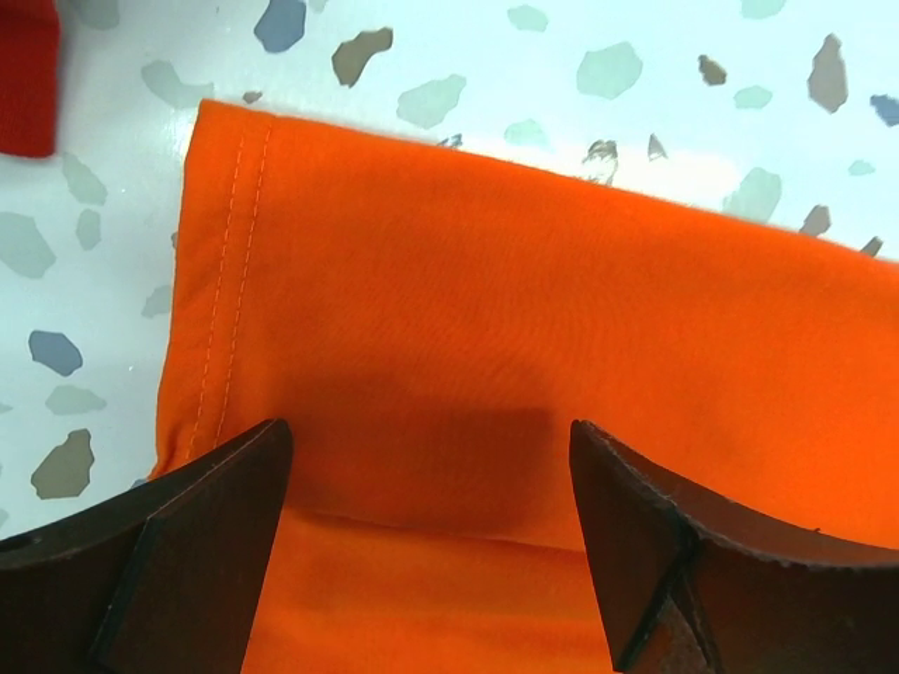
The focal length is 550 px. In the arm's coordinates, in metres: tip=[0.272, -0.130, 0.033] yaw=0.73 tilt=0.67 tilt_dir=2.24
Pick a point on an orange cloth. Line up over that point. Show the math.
Orange cloth: at (429, 305)
Going straight down, the gripper lands at: (428, 421)
Error right in the picture ~ 0.000 m
Error up in the picture ~ 0.033 m
Picture right, in the arm's axes = (cos(yaw), sin(yaw)) = (cos(0.73), sin(0.73)) = (0.745, 0.667)
Picture up, in the arm's axes = (-sin(yaw), cos(yaw)) = (-0.667, 0.745)
Move = error right * picture right + error up * picture up = 0.000 * (0.745, 0.667) + 0.033 * (-0.667, 0.745) = (-0.022, 0.025) m
Target = tip + move = (0.272, -0.130) + (-0.022, 0.025) = (0.250, -0.105) m
Length of the move = sqrt((-0.022)**2 + 0.025**2) = 0.033 m
Lined up already (within 0.02 m)? 0.033 >= 0.02, so no
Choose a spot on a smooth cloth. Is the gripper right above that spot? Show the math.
Smooth cloth: at (33, 45)
Going straight down, the gripper lands at: (428, 421)
Error right in the picture ~ -0.094 m
Error up in the picture ~ 0.096 m
Picture right, in the arm's axes = (cos(yaw), sin(yaw)) = (cos(0.73), sin(0.73)) = (0.745, 0.667)
Picture up, in the arm's axes = (-sin(yaw), cos(yaw)) = (-0.667, 0.745)
Move = error right * picture right + error up * picture up = -0.094 * (0.745, 0.667) + 0.096 * (-0.667, 0.745) = (-0.134, 0.009) m
Target = tip + move = (0.272, -0.130) + (-0.134, 0.009) = (0.138, -0.121) m
Length of the move = sqrt((-0.134)**2 + 0.009**2) = 0.134 m
Lined up (within 0.02 m)? 0.134 >= 0.02, so no
